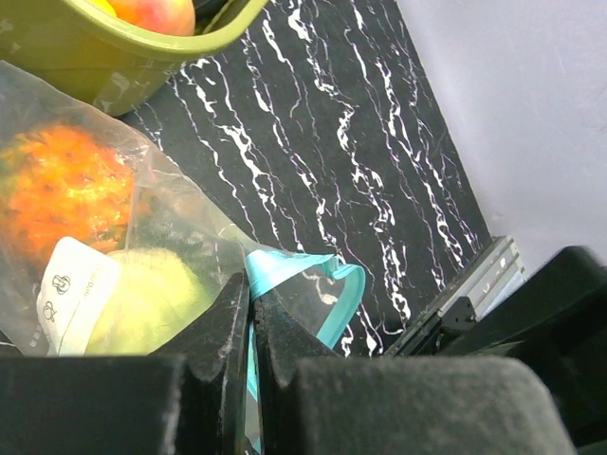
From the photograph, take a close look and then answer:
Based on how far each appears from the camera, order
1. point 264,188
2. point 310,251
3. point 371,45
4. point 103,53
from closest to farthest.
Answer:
point 103,53, point 264,188, point 310,251, point 371,45

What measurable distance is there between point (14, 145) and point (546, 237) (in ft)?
2.514

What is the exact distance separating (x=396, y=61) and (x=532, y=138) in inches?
9.55

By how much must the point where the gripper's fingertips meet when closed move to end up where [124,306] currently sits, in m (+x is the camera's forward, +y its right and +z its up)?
(0.046, -0.069, -0.019)

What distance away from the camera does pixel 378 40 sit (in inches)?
24.27

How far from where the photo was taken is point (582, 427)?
0.201m

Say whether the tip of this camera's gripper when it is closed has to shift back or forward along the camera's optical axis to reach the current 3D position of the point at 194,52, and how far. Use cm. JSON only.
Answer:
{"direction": "forward", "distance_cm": 6.9}

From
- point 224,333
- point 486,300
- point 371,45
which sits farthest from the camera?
point 486,300

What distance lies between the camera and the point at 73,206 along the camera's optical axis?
0.229m

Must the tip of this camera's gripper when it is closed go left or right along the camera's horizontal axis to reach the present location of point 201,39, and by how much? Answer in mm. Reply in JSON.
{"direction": "left", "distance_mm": 36}

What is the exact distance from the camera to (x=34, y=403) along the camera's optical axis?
3.0cm

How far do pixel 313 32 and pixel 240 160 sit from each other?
0.722ft

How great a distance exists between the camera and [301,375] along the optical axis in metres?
0.034

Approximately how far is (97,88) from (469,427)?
289 mm

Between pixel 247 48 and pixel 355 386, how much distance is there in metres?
0.476

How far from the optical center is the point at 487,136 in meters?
0.711

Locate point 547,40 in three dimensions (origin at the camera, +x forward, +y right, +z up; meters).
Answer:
(0.604, 0.334, 0.258)

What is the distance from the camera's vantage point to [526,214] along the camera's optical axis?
73.1cm

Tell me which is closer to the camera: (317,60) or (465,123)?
(317,60)

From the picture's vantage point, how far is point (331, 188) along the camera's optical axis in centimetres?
50.6

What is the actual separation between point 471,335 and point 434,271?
1.376 ft

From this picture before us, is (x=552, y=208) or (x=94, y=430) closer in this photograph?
(x=94, y=430)

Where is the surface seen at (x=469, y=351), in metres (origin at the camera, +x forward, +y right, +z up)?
(0.211, 0.081, -0.061)

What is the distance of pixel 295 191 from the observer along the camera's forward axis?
0.469 m

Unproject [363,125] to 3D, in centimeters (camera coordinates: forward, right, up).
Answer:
(56.3, 7.9, 13.7)

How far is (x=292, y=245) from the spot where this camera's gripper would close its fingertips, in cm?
30.6
